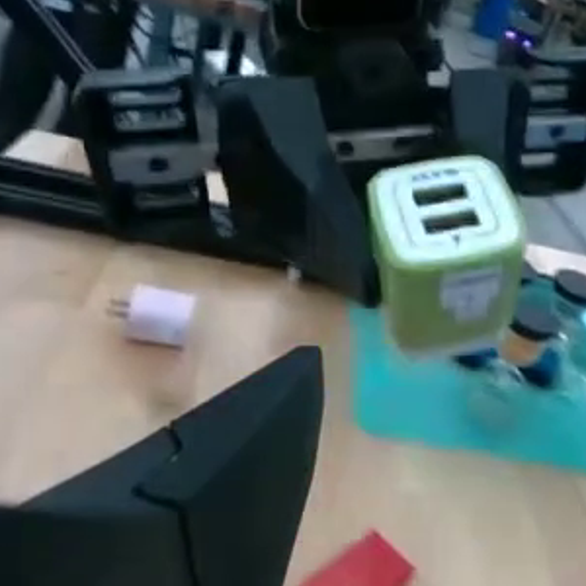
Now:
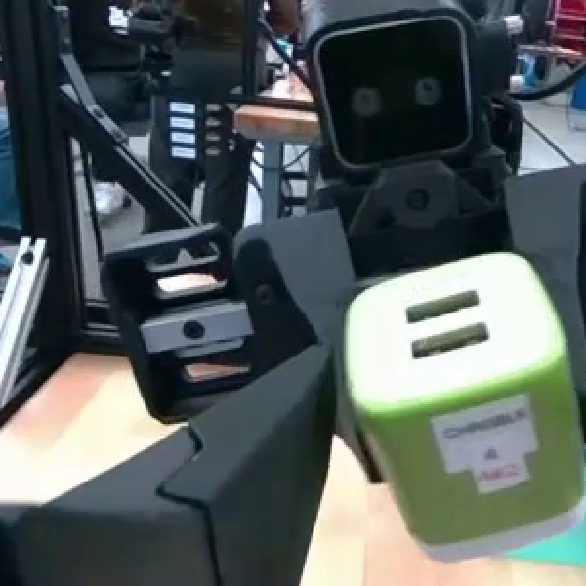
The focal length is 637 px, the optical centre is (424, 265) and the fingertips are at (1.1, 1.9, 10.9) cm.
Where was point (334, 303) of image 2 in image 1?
[316, 159]
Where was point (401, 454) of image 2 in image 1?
[410, 292]
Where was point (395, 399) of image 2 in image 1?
[419, 259]
